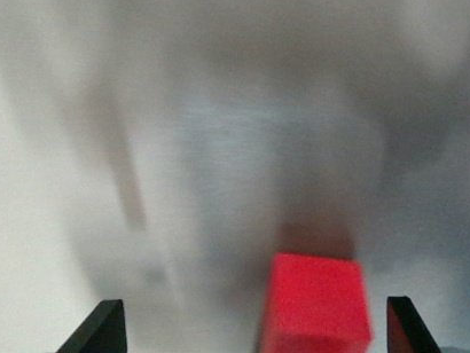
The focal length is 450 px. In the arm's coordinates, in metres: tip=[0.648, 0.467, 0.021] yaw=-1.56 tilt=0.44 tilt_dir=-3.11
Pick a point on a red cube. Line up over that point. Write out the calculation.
Red cube: pixel (312, 322)
Where the gripper would land: (259, 247)
Error right in the picture ≈ 0.021 m
Error up in the picture ≈ -0.004 m
Picture right, in the arm's axes = (cos(yaw), sin(yaw)) = (cos(-1.56), sin(-1.56)) = (0.011, -1.000)
Picture up, in the arm's axes = (-sin(yaw), cos(yaw)) = (1.000, 0.011)
Move = error right × picture right + error up × picture up = 0.021 × (0.011, -1.000) + (-0.004) × (1.000, 0.011) = (-0.004, -0.021) m
Goal = tip + move = (0.648, 0.467) + (-0.004, -0.021) = (0.644, 0.446) m
Length of the move = √((-0.004)² + (-0.021)²) = 0.021 m
Lined up before moving (within 0.02 m)? 0.021 ≥ 0.02, so no
